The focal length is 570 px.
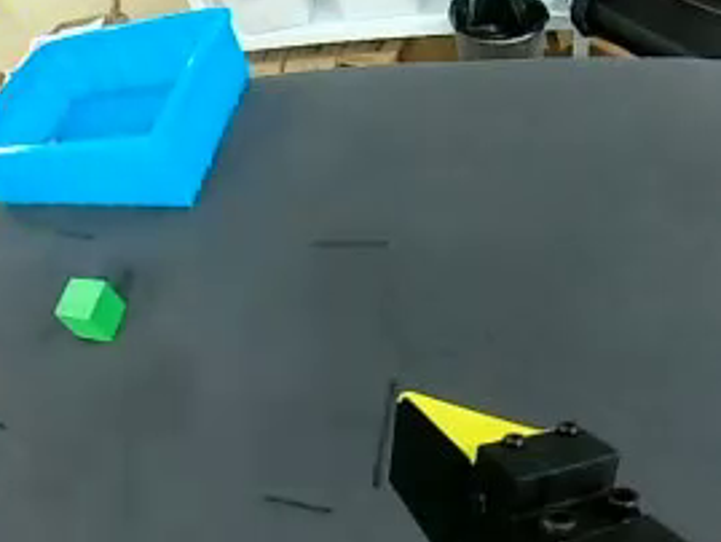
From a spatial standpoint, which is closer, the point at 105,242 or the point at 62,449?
the point at 62,449

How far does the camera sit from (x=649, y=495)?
0.23 m

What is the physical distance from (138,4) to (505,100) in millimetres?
2481

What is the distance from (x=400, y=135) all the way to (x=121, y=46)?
27.9 centimetres

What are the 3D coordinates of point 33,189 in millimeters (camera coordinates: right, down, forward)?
(-271, -66, 414)

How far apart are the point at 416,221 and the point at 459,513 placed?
27.5cm

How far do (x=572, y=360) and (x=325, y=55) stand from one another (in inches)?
60.24

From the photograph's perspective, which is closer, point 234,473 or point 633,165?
point 234,473

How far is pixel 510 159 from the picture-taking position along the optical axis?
14.47 inches

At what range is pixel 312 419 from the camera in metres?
0.29

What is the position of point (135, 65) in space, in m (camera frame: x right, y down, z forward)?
(-0.207, -0.194, 0.479)

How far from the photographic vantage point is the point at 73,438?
0.30m

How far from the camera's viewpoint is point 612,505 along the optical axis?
7.6cm

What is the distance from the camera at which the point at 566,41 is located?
1497mm

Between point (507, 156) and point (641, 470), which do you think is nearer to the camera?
point (641, 470)

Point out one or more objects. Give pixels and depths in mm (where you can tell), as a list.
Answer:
- table [591, 277]: 308 mm
- blue plastic box [105, 127]
- green cube [89, 304]: 323 mm

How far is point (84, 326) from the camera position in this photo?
32.5cm

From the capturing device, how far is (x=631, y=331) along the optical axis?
285 mm
